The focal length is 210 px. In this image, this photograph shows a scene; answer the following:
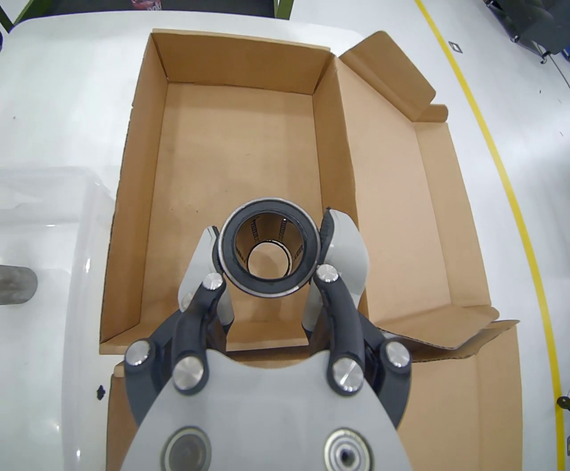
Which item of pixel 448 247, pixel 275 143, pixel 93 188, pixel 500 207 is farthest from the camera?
pixel 500 207

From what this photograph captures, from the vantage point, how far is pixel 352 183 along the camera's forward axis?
21.3 cm

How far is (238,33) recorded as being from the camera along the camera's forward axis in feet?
1.053

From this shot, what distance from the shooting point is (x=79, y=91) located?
26.1 cm

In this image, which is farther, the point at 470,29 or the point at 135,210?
the point at 470,29

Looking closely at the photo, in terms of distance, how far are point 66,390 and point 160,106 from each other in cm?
28.7

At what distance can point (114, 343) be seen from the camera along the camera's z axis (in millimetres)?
151

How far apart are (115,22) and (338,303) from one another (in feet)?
1.596

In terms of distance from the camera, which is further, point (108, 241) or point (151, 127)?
point (151, 127)

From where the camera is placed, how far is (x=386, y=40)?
23.9 centimetres

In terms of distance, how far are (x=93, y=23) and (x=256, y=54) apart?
0.915 ft

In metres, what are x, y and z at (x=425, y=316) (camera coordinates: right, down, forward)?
(0.159, 0.096, 0.222)

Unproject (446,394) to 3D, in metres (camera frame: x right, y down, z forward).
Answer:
(0.183, 0.181, 0.211)

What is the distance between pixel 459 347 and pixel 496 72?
8.760 feet

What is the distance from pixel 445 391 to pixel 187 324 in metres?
0.290

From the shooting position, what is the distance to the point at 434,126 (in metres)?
0.359

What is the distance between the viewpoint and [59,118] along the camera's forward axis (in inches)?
9.82

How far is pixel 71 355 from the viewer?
11.9cm

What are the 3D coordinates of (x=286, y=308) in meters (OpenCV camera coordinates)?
(0.008, 0.090, 0.236)

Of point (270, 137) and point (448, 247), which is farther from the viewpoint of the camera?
point (448, 247)

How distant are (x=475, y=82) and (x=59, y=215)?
95.00 inches

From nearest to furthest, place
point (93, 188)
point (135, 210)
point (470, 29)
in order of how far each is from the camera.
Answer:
point (93, 188), point (135, 210), point (470, 29)

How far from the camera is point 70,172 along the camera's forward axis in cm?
14.2
